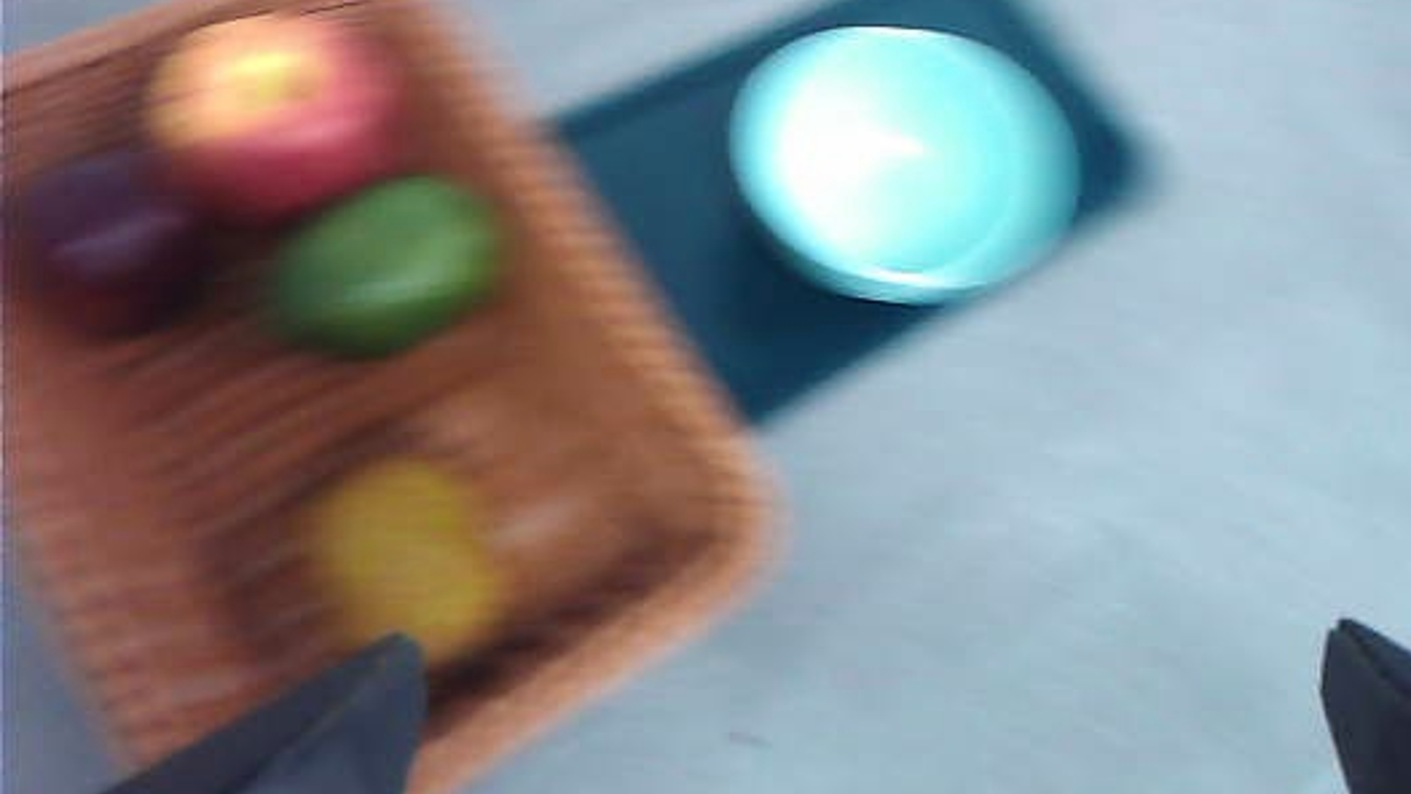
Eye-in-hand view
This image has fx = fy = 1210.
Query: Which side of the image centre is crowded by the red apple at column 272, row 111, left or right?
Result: Left
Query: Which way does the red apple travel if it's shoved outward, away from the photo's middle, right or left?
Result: Left
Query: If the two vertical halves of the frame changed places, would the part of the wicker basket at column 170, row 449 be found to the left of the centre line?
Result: No
